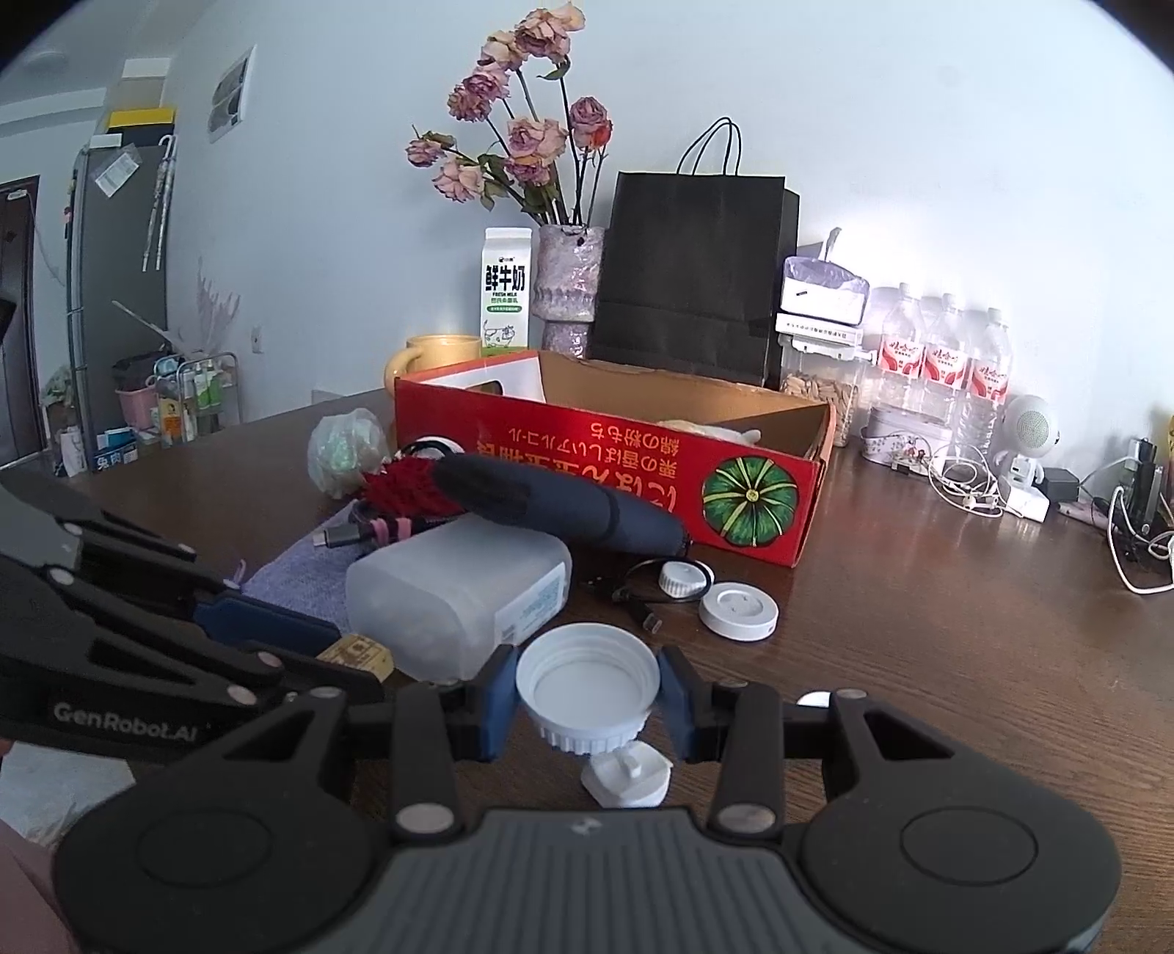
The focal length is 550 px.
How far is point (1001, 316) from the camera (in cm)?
51.1
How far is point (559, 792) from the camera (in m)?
0.17
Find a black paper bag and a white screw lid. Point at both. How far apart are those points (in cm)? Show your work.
Black paper bag: at (690, 273), depth ~ 65.6 cm
White screw lid: at (682, 581), depth ~ 28.5 cm
Gap across the image ~ 37.5 cm
Depth gap = 65.6 - 28.5 = 37.1 cm
Total distance = sqrt(gap across the image**2 + depth gap**2) = sqrt(37.5**2 + 37.1**2) = 52.8 cm
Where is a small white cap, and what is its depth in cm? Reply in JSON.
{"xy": [743, 614], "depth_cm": 26.2}
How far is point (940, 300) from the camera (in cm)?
56.4
